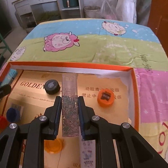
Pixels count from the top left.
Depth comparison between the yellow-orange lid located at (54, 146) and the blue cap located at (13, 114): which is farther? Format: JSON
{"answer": "blue cap"}

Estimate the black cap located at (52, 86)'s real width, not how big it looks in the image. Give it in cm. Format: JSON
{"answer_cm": 2.9}

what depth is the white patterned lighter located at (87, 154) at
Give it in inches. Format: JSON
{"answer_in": 4.2}

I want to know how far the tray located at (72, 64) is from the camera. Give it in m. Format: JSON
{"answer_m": 0.194}

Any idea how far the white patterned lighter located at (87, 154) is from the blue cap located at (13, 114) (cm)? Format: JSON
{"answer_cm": 15.2}

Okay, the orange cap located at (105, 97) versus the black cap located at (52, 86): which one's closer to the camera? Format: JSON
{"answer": "orange cap"}

